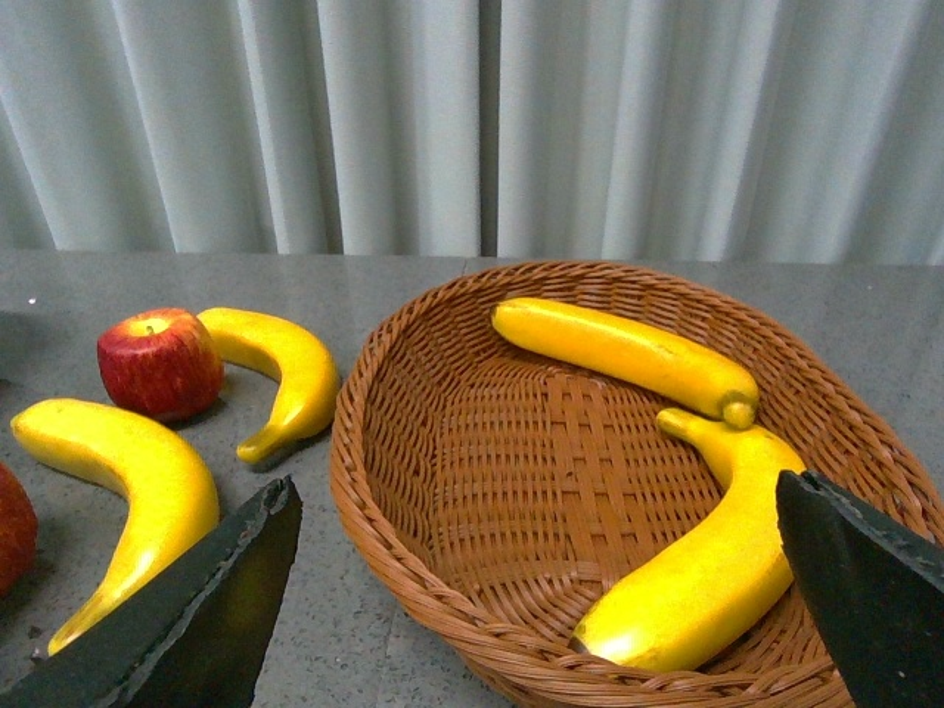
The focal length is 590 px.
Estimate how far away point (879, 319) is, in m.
0.52
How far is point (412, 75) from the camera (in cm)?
59.8
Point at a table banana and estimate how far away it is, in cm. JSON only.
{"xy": [637, 353], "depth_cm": 37.9}
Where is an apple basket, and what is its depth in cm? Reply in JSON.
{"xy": [506, 478], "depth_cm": 32.4}
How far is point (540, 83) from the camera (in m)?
0.58
